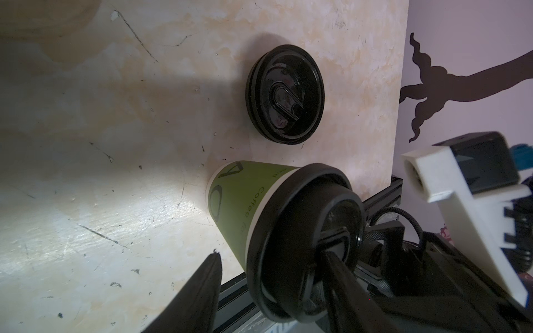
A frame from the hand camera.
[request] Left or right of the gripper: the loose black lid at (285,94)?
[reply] Relative to the end effector, the loose black lid at (285,94) falls on the right.
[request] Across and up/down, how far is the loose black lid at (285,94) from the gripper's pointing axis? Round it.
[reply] The sideways and vertical offset from the gripper's axis to the loose black lid at (285,94) is 2 cm right and 6 cm up.
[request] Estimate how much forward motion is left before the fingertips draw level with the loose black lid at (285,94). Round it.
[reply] Along where the gripper points, the separation between its tips and the loose black lid at (285,94) is 15 cm.
